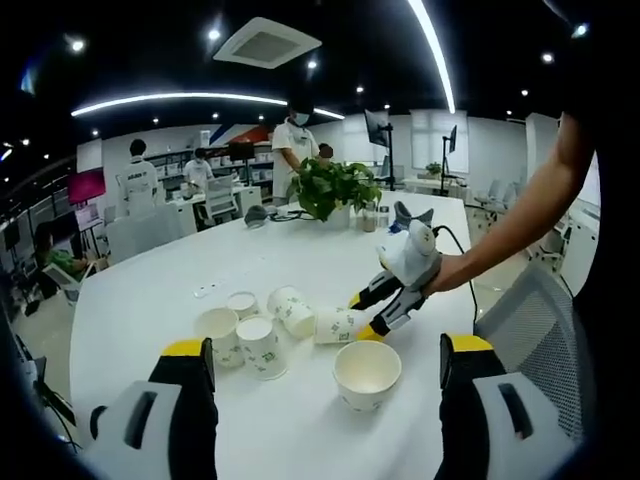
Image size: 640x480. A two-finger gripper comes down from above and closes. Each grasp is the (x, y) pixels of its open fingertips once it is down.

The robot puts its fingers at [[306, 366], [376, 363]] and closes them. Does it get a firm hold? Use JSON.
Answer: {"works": false, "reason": "finger_hits_object"}

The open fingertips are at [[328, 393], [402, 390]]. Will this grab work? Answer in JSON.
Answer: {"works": true}

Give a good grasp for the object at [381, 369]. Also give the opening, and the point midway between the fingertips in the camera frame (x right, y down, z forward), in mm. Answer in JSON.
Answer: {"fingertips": [[328, 375], [402, 383]], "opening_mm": 90, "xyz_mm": [48, 167, 205]}

